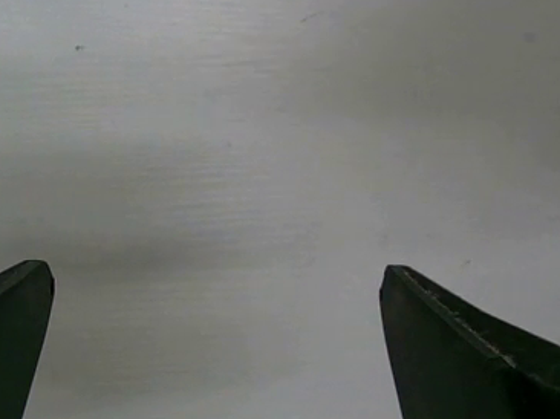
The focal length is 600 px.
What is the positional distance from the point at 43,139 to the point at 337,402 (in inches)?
8.10

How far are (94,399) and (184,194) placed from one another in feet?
0.364

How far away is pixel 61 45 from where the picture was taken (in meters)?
0.231

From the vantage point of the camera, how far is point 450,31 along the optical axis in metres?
0.280

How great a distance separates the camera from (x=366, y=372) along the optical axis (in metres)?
0.329

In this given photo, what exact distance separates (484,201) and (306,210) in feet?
0.317

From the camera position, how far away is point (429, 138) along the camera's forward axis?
295mm

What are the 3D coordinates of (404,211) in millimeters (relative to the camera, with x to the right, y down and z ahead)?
(61, 1, 304)

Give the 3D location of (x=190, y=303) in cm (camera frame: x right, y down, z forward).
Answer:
(-4.3, 4.5, 28.4)

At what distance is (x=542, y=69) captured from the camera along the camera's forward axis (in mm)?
302

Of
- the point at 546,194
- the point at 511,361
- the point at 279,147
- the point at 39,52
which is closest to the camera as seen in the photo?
the point at 511,361

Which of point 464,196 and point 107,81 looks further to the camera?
point 464,196

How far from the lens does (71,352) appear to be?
0.273m

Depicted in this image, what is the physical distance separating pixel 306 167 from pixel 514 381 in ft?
0.671

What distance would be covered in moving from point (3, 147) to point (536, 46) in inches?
9.78

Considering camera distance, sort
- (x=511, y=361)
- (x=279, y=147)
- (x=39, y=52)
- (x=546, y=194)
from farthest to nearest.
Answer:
(x=546, y=194) → (x=279, y=147) → (x=39, y=52) → (x=511, y=361)

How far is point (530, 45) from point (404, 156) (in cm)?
8.0

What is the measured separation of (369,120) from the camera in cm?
28.2

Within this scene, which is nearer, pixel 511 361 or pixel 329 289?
pixel 511 361

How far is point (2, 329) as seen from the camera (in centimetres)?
11.8

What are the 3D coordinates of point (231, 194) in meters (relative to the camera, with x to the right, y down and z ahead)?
(-0.022, -0.007, 0.273)

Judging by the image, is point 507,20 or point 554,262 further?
point 554,262

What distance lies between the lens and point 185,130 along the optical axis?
0.257 meters
